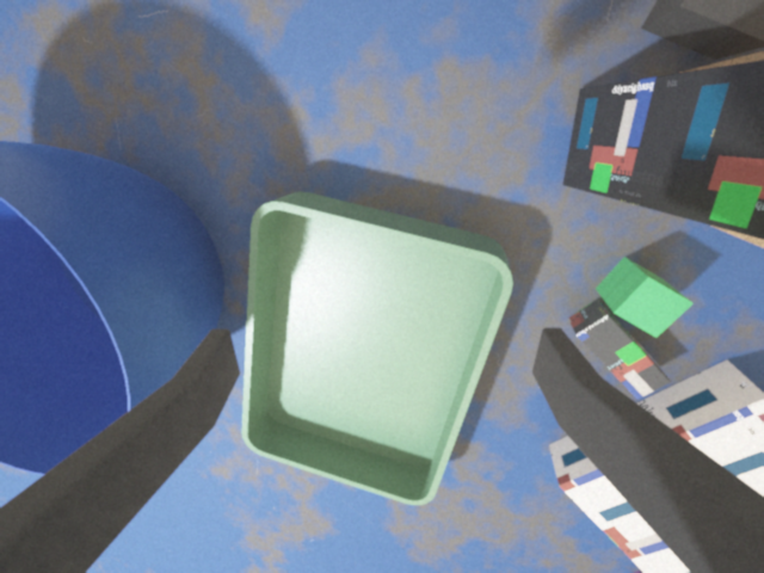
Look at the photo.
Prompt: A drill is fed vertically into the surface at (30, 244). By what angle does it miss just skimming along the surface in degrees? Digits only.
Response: 24

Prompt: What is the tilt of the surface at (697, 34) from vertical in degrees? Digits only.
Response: 0

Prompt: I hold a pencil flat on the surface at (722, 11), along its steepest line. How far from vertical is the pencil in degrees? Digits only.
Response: 90

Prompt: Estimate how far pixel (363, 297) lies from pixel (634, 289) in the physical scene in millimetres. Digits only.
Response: 200

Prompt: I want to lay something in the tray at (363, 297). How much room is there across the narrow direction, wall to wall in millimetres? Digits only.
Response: 182

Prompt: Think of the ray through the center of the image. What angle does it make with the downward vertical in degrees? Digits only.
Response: 26

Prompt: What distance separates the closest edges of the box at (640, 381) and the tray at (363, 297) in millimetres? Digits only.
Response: 59

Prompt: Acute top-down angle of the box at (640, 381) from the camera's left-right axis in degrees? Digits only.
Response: 43

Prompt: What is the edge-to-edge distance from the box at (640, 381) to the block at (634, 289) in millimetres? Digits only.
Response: 6

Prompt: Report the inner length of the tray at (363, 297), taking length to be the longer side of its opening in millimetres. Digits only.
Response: 246

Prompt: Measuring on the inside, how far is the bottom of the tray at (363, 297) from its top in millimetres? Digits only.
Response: 40

